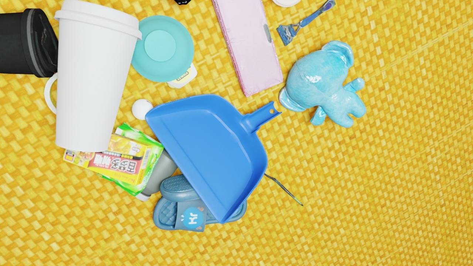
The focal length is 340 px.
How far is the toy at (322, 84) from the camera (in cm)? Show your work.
Edges: (285, 83), (364, 83)
Physical size: about 16.8 cm
Size in pixels = 364 - 285 = 79 px
Depth = focal length * physical size / size in pixels = 340 * 16.8 / 79 = 72.3 cm
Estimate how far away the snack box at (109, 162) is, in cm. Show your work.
Edges: (65, 150), (143, 176)
Physical size: about 15.1 cm
Size in pixels = sqrt((143 - 65)^2 + (176 - 150)^2) = 82 px
Depth = focal length * physical size / size in pixels = 340 * 15.1 / 82 = 62.6 cm
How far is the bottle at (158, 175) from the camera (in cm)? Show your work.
Edges: (168, 154), (141, 200)
Physical size: about 10.9 cm
Size in pixels = sqrt((168 - 141)^2 + (200 - 154)^2) = 53 px
Depth = focal length * physical size / size in pixels = 340 * 10.9 / 53 = 69.9 cm
